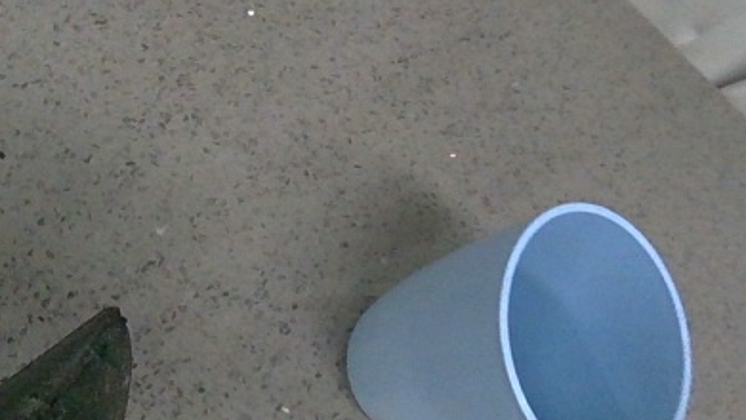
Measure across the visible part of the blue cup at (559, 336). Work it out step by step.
Actual size ≈ 10.8 cm
Endpoints: (369, 309), (688, 355)
Size in the image = √((688 − 369)² + (355 − 309)²) = 322 px
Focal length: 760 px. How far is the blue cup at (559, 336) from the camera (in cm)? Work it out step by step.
Depth = focal length × actual size ÷ size in the image = 760 × 10.8 ÷ 322 = 25.5 cm
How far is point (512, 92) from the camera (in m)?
0.39
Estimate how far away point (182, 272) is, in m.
0.27
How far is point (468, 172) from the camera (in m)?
0.35
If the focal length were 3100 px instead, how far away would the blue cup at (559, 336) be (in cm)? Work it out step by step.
Depth = focal length × actual size ÷ size in the image = 3100 × 10.8 ÷ 322 = 104.0 cm
